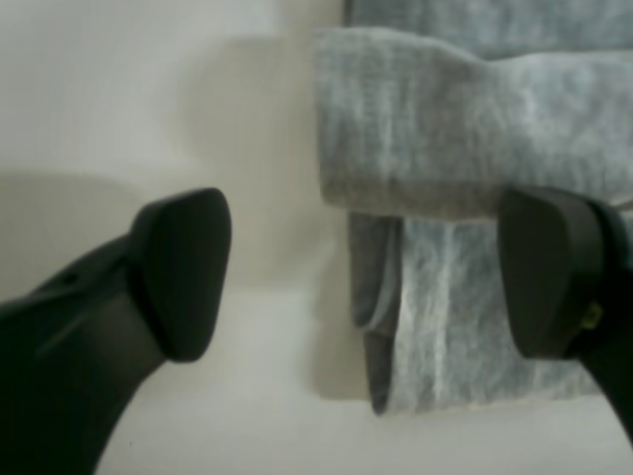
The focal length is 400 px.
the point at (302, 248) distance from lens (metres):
0.15
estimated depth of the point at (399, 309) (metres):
0.14
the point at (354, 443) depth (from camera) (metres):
0.16
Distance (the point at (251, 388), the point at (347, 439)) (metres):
0.04
